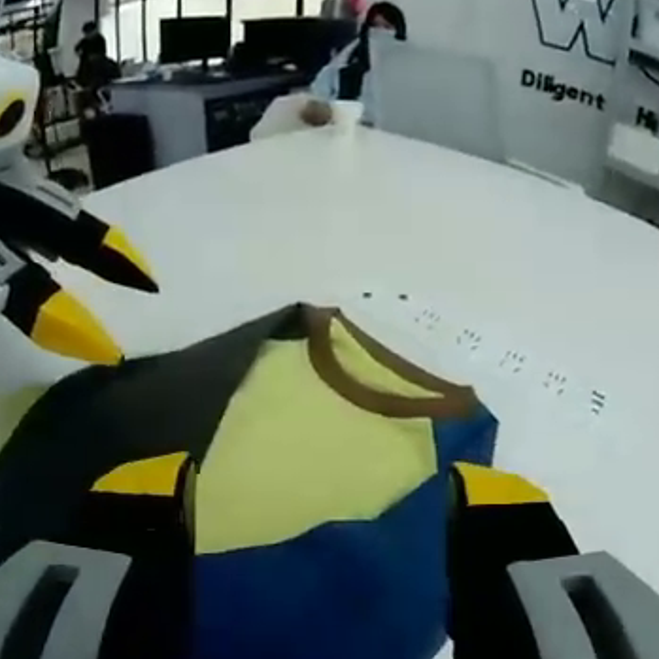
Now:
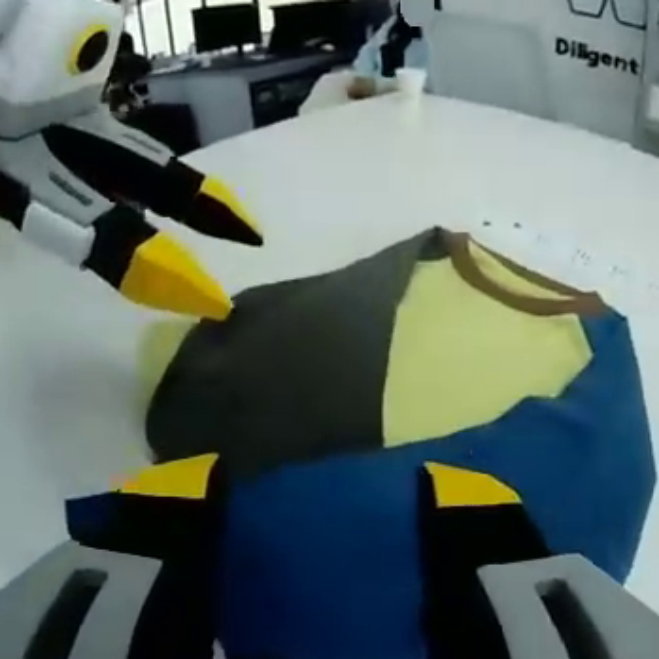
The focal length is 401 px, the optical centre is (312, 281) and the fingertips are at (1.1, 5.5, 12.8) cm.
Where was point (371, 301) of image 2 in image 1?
[205, 386]
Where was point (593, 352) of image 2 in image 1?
[438, 466]
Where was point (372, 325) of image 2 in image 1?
[201, 414]
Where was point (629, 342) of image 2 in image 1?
[490, 453]
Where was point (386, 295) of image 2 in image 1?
[222, 381]
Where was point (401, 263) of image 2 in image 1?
[247, 345]
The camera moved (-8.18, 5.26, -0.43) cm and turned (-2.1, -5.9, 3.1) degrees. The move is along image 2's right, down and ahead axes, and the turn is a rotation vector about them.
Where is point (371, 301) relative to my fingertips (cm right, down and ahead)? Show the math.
Match in image 1: (205, 386)
Lens distortion: small
With the camera's turn undone = (205, 386) rotated by (2.1, 5.9, -3.1) degrees = (254, 373)
Disparity in x = 254 − 371 = -117 px
Pixels from centre = 254 − 312 = -58 px
Depth = (focal length × move right − pixels from centre × move ahead) / disparity = (401 × (-8.18) − (-58) × (-0.43)) / (-117) = (-3280.18 − 24.94) / (-117) = -3305.12 / (-117) = 28.2 cm
Right of the camera = (x − centre x) × depth / focal length = (371 − 312) × 28.2 / 401 = 4.1 cm
Down from the camera = (y − centre y) × depth / focal length = (301 − 281) × 28.2 / 401 = 1.4 cm
From the fingertips = (right, down, depth) − fingertips = (4.1, 1.4, 28.2) − (1.1, 5.5, 12.8) = (3.0, -4.1, 15.4) cm
Would closing now pinch that exact spot? no
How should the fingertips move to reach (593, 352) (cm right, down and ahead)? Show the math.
Match in image 1: (438, 466)
Lens distortion: too large to triangulate
Depth ≈ 21.7 cm
Right of the camera ≈ 18.9 cm
Down from the camera ≈ 4.7 cm
From the fingertips = (right, down, depth) − fingertips = (18.9, 4.7, 21.7) − (1.1, 5.5, 12.8) = (17.8, -0.8, 8.9) cm
Would closing now pinch that exact spot? no
